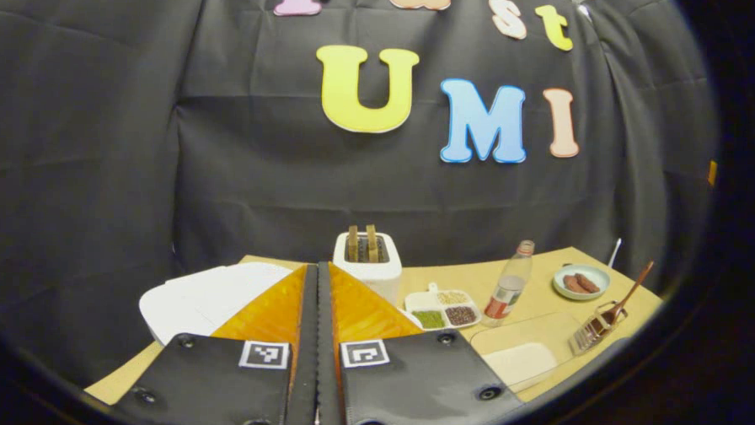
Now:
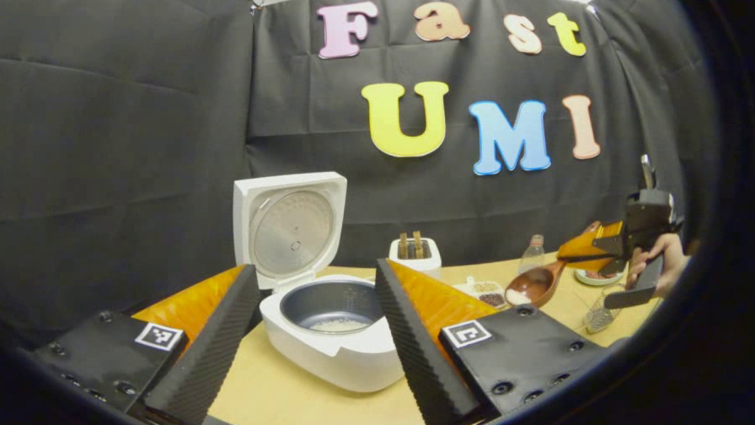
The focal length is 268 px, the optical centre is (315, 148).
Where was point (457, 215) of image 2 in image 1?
[417, 207]
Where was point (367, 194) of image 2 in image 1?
[312, 173]
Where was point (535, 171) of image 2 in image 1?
[508, 164]
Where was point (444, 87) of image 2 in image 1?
[414, 57]
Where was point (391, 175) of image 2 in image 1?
[342, 153]
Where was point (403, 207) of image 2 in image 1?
[353, 193]
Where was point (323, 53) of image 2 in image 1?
[278, 10]
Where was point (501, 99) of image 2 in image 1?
[478, 80]
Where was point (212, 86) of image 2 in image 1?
[146, 37]
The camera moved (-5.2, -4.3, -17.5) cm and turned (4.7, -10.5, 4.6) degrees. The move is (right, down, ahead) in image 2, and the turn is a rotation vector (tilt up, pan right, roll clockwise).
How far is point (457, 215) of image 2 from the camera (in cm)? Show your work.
Same point in image 1: (417, 207)
Lens distortion: too large to triangulate
Depth by eye ≈ 92.0 cm
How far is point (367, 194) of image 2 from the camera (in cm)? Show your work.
Same point in image 1: (312, 173)
Lens distortion: small
Corrected for the turn = (312, 173) rotated by (-4.7, 10.5, -4.6) degrees = (365, 194)
Shift in x = 365 − 367 = -2 px, too small to triangulate
Depth by eye ≈ 103.2 cm
